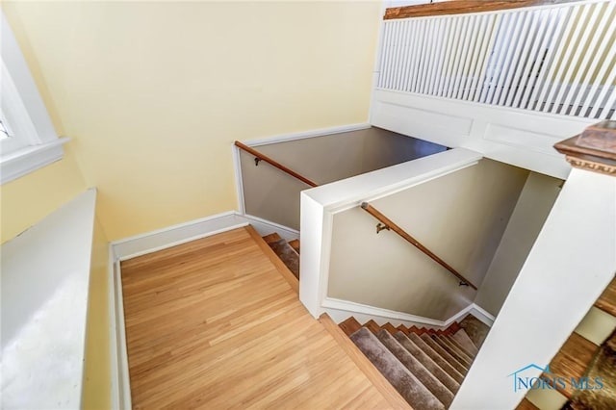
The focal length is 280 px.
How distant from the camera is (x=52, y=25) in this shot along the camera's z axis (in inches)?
58.0

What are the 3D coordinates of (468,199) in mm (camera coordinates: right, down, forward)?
(1387, -46, 2422)

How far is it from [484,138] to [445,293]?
179 cm

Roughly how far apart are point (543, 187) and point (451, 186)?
1495mm

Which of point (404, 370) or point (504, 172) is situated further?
point (504, 172)

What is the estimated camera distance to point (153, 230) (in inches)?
88.7

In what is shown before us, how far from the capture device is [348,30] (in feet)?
7.97

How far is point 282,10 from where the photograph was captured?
2.04 m

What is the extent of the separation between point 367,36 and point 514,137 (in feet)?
4.99

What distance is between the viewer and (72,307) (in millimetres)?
953

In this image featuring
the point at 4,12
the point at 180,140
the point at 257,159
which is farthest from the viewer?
the point at 257,159

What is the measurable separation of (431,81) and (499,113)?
0.62 meters

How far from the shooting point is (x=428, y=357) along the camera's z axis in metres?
2.18

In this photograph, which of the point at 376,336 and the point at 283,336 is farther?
the point at 376,336

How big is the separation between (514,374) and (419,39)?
2467 millimetres

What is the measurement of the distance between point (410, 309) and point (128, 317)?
238 centimetres

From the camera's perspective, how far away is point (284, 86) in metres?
2.30

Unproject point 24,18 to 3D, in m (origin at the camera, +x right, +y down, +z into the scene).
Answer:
(-1.43, -0.94, 1.41)

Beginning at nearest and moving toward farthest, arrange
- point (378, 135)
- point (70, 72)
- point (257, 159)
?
point (70, 72) < point (257, 159) < point (378, 135)

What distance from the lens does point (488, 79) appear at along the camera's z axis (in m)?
2.07

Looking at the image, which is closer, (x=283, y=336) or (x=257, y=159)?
(x=283, y=336)

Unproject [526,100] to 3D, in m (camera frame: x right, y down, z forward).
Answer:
(1.49, -0.71, 1.91)

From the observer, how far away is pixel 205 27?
6.04 ft
